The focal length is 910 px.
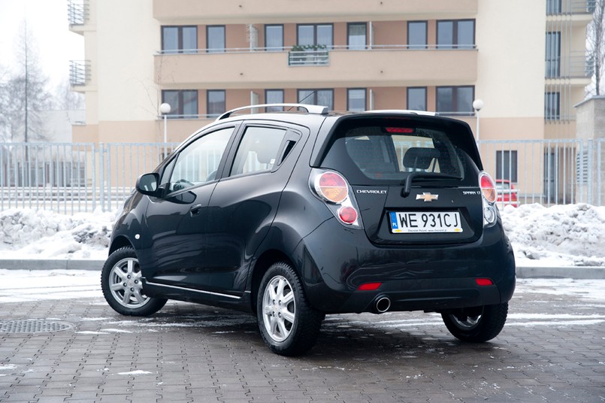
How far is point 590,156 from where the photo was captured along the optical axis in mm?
17047

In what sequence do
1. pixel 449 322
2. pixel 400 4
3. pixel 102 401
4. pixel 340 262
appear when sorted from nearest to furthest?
pixel 102 401
pixel 340 262
pixel 449 322
pixel 400 4

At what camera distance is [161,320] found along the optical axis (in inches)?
323

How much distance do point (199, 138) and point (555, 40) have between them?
142 ft

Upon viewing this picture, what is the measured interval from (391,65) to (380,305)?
1422 inches

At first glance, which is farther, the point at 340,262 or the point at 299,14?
the point at 299,14

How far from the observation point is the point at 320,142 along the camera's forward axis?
20.7ft

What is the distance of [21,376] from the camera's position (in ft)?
18.7

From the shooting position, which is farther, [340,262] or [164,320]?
[164,320]

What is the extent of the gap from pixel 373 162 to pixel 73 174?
12.9 m

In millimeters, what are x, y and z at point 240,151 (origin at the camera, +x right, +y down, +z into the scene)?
(-488, -396, 7184)

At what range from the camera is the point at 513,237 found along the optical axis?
47.1 ft

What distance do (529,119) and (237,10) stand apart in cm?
1467

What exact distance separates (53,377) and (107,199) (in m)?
12.8

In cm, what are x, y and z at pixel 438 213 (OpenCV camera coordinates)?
(95, 8, 633)

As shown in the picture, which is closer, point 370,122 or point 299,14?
point 370,122

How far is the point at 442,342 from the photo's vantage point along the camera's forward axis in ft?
23.2

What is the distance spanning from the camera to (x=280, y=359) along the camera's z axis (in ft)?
20.6

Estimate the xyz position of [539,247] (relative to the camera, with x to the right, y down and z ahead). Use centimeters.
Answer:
(367, 71, 1399)

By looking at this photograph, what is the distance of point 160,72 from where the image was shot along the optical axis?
4278 cm

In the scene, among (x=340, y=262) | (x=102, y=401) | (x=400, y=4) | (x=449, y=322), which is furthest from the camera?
(x=400, y=4)

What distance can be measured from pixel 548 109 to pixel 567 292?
1518 inches

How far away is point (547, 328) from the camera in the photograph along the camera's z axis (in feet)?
25.6
